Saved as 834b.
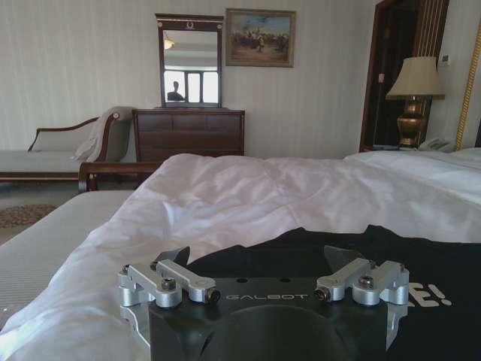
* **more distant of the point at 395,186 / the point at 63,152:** The point at 63,152
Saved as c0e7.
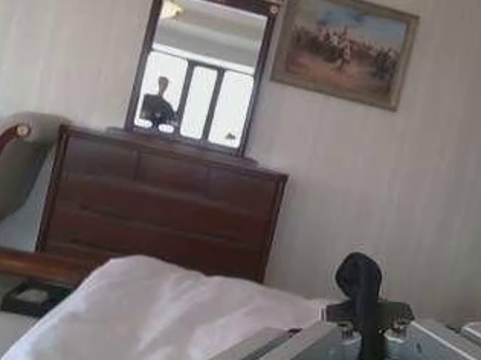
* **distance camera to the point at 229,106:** 11.8 ft
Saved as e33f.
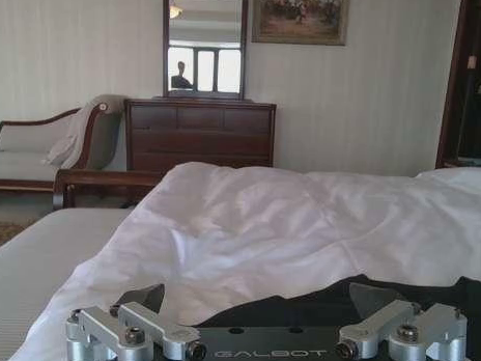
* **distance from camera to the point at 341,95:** 12.0 ft
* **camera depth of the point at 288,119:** 12.1 ft
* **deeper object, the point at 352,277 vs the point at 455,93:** The point at 455,93
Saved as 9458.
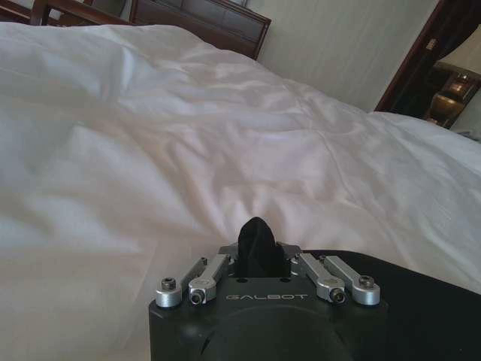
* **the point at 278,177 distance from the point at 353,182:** 0.4 ft
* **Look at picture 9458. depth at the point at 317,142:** 1.5 ft
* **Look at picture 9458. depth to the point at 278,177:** 1.1 ft
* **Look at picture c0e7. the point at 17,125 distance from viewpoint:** 9.4 ft
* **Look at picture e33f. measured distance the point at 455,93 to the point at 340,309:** 11.8 ft
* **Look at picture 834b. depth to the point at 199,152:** 10.5 ft
